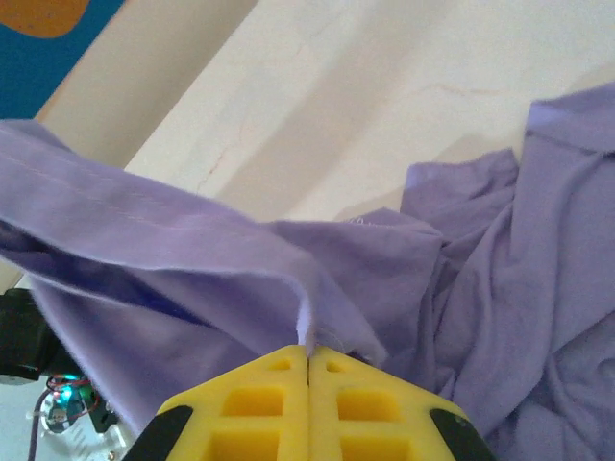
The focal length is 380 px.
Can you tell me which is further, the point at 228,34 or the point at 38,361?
the point at 228,34

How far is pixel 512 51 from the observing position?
360mm

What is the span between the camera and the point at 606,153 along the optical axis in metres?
0.260

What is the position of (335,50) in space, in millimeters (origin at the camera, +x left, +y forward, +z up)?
(-39, 489, 235)

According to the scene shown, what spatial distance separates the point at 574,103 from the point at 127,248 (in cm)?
34.7

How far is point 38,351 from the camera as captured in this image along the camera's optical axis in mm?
378

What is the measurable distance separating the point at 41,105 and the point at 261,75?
1.137 feet

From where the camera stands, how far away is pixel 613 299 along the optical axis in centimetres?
21.2

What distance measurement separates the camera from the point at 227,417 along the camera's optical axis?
0.063m

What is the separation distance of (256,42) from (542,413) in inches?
23.28

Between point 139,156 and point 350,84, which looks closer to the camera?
point 350,84

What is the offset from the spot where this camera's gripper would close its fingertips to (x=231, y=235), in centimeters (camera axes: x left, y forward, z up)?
(2.0, 0.3, 3.2)

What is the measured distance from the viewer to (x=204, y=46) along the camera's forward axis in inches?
27.81

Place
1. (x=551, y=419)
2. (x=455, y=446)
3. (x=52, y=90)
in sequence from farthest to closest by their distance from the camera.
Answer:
(x=52, y=90) > (x=551, y=419) > (x=455, y=446)

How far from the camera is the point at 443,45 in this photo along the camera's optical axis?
15.94 inches

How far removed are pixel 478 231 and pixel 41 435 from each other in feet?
1.813

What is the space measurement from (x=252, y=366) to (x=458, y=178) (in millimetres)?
289

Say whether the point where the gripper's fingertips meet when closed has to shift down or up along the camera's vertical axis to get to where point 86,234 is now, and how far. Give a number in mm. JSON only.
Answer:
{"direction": "up", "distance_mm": 33}

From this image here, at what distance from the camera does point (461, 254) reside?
0.278 metres

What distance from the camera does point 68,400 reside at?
450 mm

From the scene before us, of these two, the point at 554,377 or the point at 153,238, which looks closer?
the point at 153,238

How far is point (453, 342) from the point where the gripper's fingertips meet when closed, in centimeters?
19.0

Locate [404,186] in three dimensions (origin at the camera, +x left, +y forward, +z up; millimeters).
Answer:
(-94, 359, 42)

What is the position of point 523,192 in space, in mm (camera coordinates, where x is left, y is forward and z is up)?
(-160, 276, 28)

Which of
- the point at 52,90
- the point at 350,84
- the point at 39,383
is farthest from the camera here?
the point at 52,90

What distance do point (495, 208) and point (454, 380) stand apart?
5.11 inches

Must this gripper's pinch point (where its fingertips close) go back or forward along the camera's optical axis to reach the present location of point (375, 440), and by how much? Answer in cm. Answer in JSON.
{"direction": "back", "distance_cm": 3.5}
